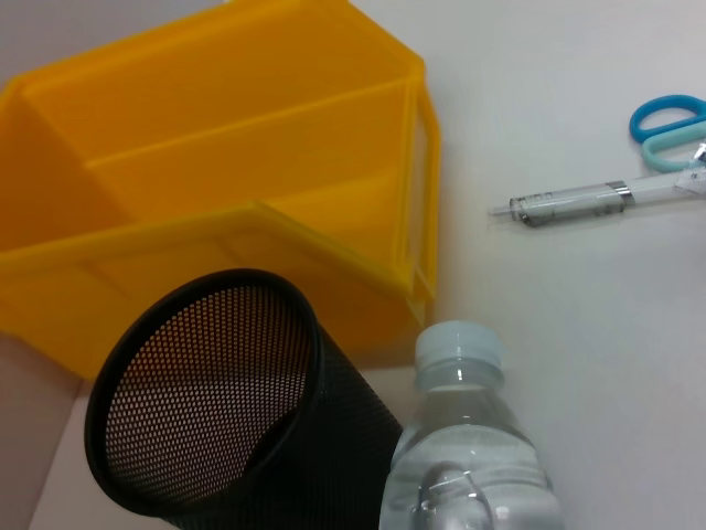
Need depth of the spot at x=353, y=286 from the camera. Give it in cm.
25.3 cm
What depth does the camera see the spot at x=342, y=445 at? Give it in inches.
8.4 in
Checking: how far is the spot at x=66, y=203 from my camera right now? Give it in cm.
37.7 cm
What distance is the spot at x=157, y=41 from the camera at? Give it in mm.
333 mm
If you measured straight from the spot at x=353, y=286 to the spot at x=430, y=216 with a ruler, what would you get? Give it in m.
0.074 m
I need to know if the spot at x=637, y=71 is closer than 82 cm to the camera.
Yes
